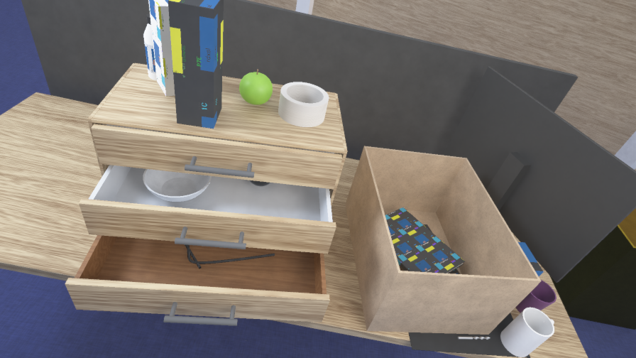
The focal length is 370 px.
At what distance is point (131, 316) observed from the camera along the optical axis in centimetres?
159.2

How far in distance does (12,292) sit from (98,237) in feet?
4.345

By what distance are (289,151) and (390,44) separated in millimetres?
630

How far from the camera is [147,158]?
0.668 metres

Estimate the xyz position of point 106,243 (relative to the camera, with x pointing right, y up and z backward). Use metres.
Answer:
(-0.413, -0.125, -0.714)

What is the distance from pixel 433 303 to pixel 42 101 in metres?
1.355

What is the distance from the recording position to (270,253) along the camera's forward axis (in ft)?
2.629

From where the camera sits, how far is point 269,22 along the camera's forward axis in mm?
1109

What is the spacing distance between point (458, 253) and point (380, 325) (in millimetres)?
347

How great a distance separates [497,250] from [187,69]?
2.508 feet

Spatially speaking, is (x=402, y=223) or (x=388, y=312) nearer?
(x=388, y=312)

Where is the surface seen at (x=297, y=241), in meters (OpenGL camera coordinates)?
(-0.040, -0.119, -0.697)

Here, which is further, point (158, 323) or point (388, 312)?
point (158, 323)

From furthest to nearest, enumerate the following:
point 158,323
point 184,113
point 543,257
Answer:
point 158,323
point 543,257
point 184,113

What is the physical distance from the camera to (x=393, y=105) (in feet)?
4.069

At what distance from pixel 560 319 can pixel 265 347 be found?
1.136m

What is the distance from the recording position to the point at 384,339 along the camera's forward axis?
82.9 centimetres

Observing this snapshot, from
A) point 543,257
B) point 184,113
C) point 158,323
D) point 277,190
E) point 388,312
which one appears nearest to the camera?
point 184,113

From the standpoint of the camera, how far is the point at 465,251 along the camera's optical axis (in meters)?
0.979

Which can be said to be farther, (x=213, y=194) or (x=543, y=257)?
(x=543, y=257)

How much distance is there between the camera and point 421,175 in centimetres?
105.5

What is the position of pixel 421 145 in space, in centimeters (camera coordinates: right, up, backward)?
(37.4, 12.2, -132.8)

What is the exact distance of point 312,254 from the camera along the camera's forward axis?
82.8 centimetres
